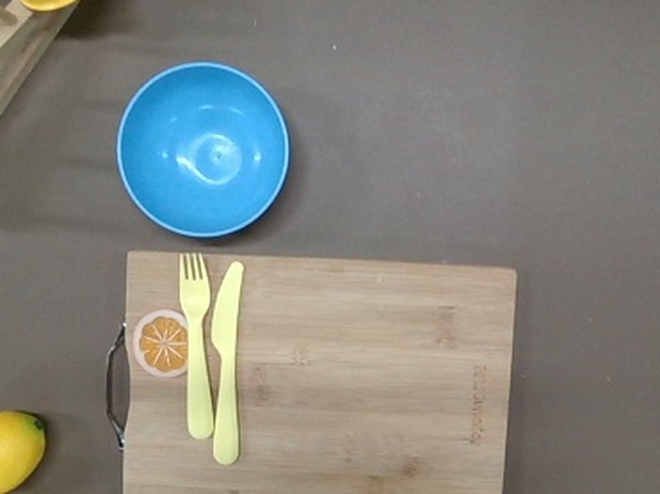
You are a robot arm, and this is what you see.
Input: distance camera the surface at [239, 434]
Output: 0.582 m.
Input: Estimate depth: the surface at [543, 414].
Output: 0.581 m.
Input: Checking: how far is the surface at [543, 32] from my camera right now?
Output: 0.577 m.
